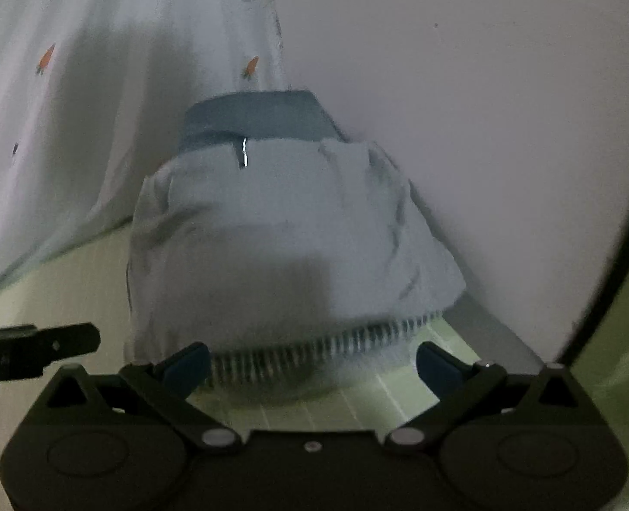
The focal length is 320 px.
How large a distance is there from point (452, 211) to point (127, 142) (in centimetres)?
61.5

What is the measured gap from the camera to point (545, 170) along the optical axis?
0.597ft

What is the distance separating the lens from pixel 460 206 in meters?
0.286

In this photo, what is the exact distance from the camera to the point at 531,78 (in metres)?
0.159

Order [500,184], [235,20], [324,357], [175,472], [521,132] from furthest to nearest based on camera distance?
[235,20] → [324,357] → [500,184] → [521,132] → [175,472]

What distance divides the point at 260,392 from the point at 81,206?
0.629m

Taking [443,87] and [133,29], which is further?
[133,29]

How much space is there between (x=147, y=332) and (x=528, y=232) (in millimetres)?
331

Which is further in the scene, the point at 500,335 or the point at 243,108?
the point at 243,108

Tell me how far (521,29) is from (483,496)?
0.248 metres

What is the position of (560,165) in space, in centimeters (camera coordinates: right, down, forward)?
(16.9, -6.4, 16.8)

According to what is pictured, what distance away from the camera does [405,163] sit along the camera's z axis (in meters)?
0.344

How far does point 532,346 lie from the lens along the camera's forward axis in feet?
0.786

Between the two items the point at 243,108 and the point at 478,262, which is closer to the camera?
the point at 478,262

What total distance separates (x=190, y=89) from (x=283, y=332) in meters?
0.559

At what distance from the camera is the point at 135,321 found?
26.2cm

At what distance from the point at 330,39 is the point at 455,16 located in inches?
9.34

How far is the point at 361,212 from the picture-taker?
0.298 metres

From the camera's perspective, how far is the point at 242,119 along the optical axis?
0.392 meters

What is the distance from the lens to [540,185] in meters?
0.191

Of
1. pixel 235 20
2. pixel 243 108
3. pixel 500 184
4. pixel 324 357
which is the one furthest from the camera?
pixel 235 20

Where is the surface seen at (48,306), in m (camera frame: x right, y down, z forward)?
(-0.480, 0.087, 0.428)

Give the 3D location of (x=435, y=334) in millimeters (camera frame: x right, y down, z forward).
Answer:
(115, 75, 285)
